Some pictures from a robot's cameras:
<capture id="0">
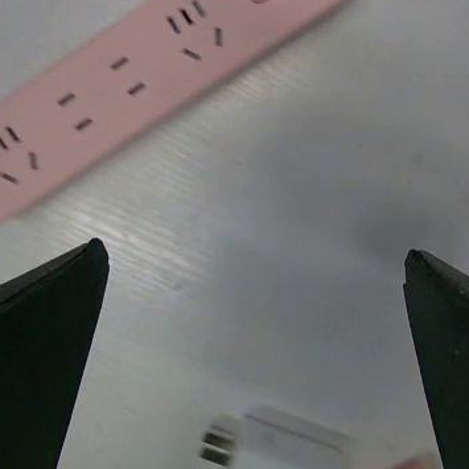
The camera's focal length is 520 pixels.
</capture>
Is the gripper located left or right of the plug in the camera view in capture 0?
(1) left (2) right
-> 1
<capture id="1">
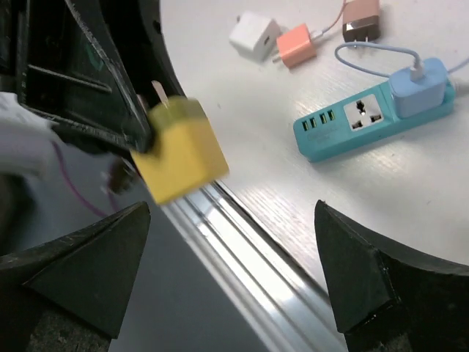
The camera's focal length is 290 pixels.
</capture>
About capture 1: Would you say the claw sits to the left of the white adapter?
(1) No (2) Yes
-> 2
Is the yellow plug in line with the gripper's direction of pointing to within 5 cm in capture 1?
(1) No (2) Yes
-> 2
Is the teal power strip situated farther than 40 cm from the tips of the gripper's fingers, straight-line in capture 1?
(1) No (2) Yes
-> 1
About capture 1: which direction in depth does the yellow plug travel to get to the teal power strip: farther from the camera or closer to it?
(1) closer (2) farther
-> 2
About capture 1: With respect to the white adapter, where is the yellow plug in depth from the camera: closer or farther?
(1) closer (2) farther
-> 1
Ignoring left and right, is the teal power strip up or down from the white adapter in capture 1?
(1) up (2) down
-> 2
